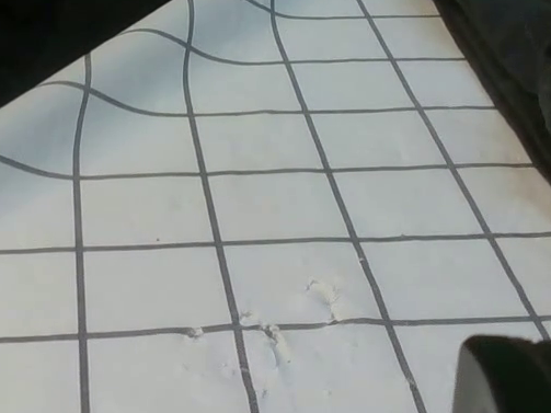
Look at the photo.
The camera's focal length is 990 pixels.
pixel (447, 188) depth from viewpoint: 37.6 cm
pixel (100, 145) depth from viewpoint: 37.2 cm
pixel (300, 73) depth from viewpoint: 43.1 cm
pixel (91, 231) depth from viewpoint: 33.6 cm
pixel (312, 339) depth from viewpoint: 31.0 cm
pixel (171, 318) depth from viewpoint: 30.9 cm
